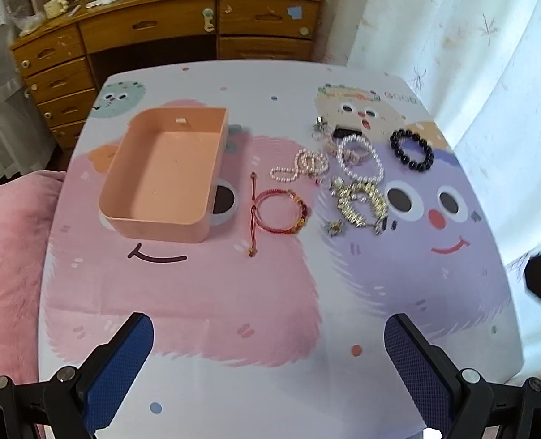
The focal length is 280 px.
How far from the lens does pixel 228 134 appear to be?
15.15 inches

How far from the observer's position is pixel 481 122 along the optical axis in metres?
0.349

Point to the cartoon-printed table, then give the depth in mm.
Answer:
(267, 382), 234 mm

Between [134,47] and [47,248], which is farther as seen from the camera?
[134,47]

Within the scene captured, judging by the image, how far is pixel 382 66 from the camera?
0.586 m

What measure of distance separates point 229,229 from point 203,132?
0.530 ft

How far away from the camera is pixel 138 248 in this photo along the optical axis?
287mm

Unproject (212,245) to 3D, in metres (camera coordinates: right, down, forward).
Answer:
(-0.063, 0.029, 0.299)

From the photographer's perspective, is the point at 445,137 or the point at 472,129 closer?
the point at 472,129

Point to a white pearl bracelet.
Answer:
[359,156]

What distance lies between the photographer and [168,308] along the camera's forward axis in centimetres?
26.0

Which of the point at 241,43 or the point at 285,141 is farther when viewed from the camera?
the point at 241,43

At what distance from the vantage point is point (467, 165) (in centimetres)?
40.7

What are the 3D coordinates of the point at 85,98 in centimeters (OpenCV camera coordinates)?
(-75.9, -52.1, 87.7)

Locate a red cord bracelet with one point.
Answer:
[281,212]

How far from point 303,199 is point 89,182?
296 mm

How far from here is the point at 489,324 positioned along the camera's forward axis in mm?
279

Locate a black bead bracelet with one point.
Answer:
[411, 149]

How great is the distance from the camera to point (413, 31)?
463 millimetres

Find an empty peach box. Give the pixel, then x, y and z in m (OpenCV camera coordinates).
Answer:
(166, 174), at (-0.134, -0.060, 0.338)

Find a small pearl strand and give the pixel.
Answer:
(303, 165)

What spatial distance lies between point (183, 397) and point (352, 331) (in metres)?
0.187

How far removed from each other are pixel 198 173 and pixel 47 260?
0.767 ft
